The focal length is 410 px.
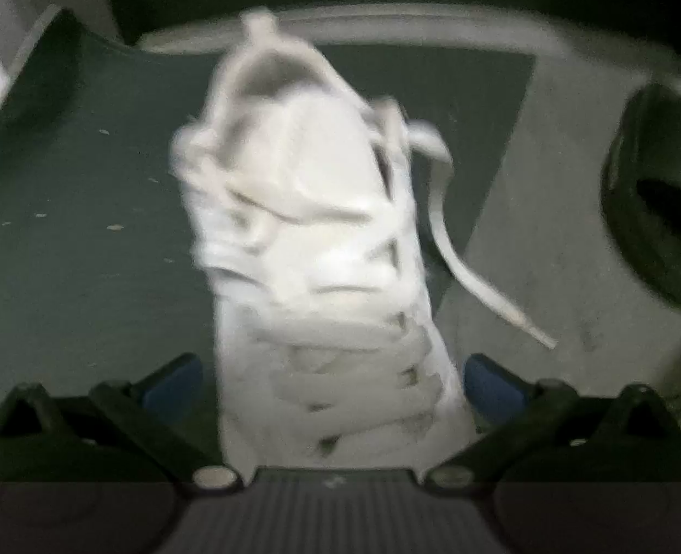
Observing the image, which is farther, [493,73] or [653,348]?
[493,73]

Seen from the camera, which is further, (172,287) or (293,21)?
(293,21)

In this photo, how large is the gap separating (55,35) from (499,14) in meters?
0.515

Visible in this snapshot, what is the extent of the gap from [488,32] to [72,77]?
467 millimetres

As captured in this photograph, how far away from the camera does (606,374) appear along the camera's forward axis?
0.183m

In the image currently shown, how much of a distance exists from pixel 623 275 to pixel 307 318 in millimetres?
210

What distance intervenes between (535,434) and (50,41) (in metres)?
0.498

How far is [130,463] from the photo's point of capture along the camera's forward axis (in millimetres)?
63

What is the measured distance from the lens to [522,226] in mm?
236

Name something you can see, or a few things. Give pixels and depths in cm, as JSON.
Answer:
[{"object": "white sneaker", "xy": [318, 240], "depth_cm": 12.9}, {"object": "dark mat", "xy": [67, 207], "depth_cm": 27.4}]

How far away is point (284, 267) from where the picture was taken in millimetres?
126

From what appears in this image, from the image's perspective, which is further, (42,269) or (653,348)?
(42,269)

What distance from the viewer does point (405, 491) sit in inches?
2.51

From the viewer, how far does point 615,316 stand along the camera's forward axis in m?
0.199

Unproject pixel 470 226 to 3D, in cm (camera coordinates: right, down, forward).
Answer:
(7.9, -3.0, 23.8)

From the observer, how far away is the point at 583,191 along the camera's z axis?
9.70 inches

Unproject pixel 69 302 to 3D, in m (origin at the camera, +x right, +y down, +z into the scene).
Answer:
(-0.183, 0.019, 0.230)

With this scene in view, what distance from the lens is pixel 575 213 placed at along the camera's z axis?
0.780 feet
